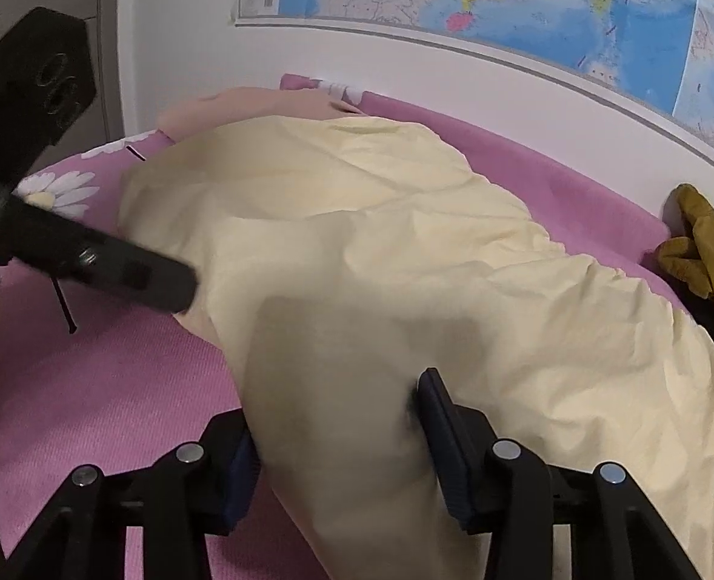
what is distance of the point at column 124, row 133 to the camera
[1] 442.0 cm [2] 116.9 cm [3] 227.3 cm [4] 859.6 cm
2
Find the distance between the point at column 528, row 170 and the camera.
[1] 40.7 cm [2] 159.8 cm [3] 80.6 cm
1
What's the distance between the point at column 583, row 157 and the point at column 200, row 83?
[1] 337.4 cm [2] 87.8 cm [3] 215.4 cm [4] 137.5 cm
2
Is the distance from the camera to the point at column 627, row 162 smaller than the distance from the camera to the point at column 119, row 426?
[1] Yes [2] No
2
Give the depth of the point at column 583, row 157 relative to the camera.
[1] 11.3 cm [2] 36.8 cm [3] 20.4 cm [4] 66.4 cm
2
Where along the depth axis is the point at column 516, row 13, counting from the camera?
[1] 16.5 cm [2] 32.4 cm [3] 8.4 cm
2
